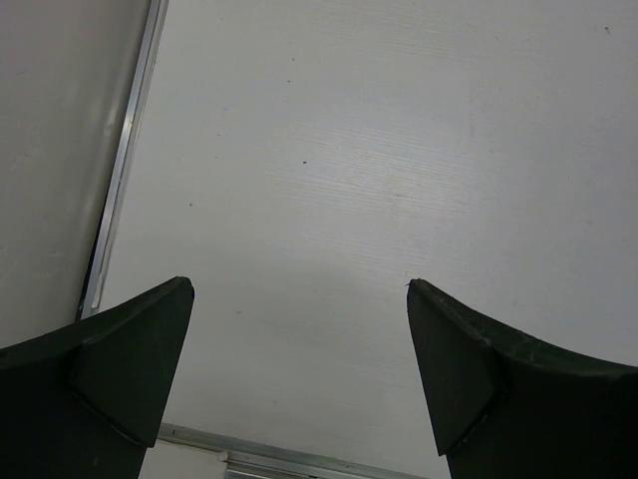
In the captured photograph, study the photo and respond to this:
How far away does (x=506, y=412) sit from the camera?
7.2 centimetres

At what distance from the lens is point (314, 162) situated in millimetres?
438

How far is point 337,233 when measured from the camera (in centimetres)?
43.3

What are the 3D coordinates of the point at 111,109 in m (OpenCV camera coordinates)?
(-0.232, -0.155, 0.450)

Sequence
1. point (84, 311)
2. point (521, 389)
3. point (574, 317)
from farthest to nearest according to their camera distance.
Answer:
point (84, 311) > point (574, 317) > point (521, 389)

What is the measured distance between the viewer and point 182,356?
0.431m

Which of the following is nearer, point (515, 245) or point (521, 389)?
point (521, 389)

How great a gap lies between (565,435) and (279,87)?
1.460 feet

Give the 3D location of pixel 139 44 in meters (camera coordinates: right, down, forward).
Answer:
(-0.206, -0.237, 0.462)

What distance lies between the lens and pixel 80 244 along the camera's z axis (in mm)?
450

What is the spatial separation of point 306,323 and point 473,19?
1.290ft

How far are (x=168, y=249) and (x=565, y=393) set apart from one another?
1.414 ft

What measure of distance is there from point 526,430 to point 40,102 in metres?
0.458

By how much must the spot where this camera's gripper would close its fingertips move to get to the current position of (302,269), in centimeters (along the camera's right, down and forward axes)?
(-0.4, 1.3, 28.2)

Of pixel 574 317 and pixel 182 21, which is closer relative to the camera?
pixel 574 317

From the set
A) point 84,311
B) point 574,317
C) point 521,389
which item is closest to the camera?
point 521,389

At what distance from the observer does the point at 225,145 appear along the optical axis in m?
0.443

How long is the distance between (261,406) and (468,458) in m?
0.369

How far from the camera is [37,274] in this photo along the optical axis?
410 mm

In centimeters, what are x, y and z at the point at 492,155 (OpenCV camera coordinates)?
(20.2, -9.8, 43.3)

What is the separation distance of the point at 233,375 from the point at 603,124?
49.7cm

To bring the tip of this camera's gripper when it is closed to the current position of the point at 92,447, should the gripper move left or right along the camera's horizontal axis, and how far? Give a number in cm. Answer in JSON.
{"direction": "left", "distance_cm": 4.3}

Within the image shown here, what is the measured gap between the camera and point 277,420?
1.388ft

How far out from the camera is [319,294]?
0.430m

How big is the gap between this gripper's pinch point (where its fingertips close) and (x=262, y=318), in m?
0.292

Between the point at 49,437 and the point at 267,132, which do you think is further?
the point at 267,132

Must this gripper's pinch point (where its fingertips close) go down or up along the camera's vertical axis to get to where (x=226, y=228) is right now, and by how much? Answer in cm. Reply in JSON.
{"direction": "up", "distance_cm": 3.4}
